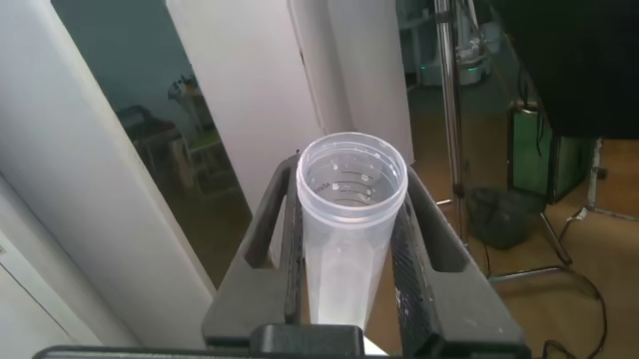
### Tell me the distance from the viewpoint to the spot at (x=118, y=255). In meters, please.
0.849 m from the camera.

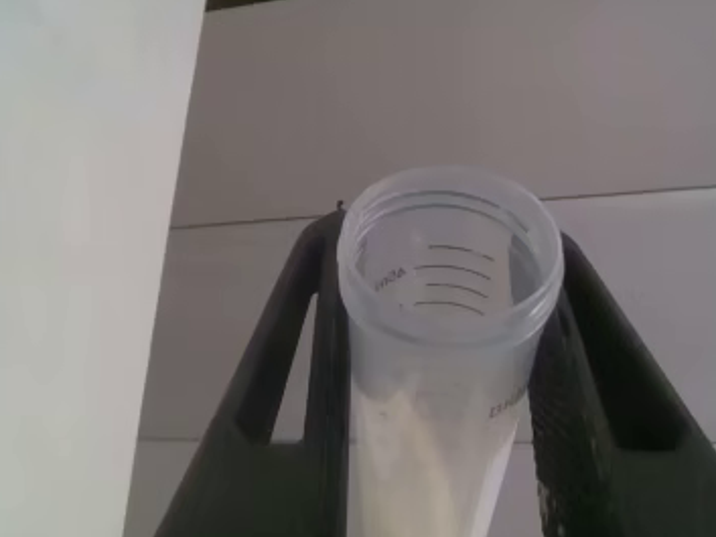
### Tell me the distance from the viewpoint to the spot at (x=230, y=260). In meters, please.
1.218 m from the camera.

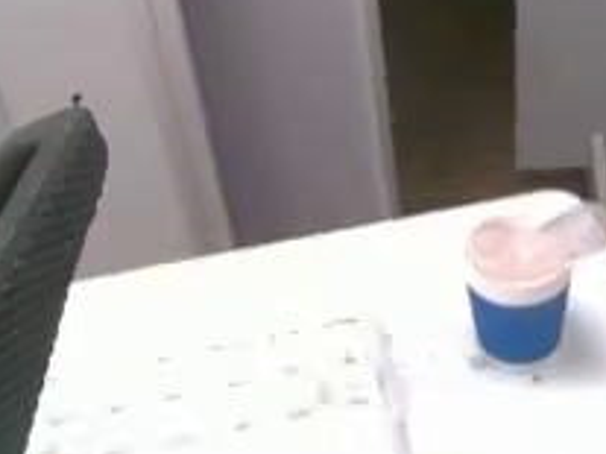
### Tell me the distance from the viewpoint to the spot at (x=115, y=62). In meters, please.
1.251 m from the camera.

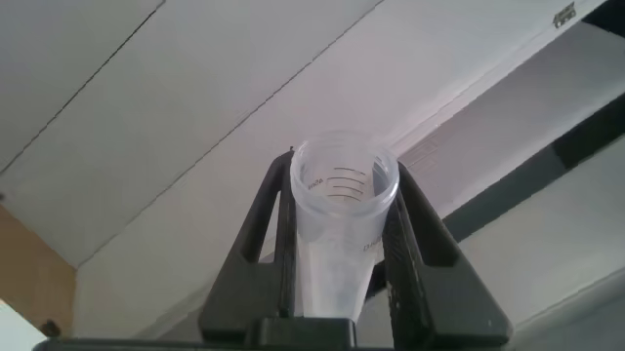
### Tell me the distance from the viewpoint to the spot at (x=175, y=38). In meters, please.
0.922 m from the camera.

